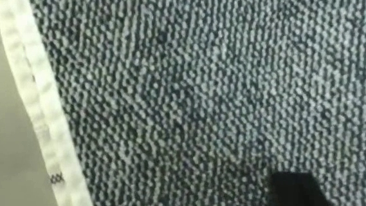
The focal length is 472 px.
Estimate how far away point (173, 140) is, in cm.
18.8
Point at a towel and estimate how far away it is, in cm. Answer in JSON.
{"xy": [217, 78], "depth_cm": 19.2}
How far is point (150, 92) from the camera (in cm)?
18.7
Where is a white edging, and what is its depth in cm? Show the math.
Location: (41, 110)
Opposite edges: (24, 107), (59, 96)
Span in the image = sqrt((59 - 24)^2 + (107 - 96)^2) = 37 px
Actual span: about 1.5 cm
Depth = focal length * actual span / span in the image = 472 * 1.5 / 37 = 19.1 cm
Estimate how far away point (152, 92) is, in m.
0.187
